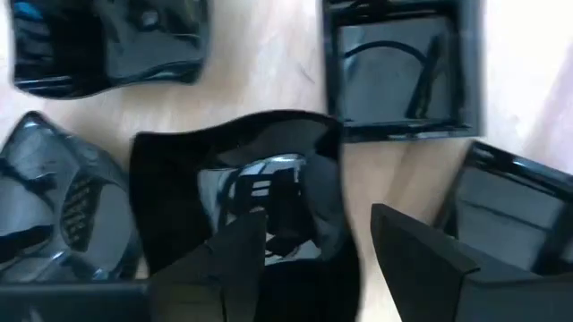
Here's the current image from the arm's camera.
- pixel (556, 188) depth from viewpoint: 5 inches
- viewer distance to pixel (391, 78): 5 inches
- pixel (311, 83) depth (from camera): 5 inches
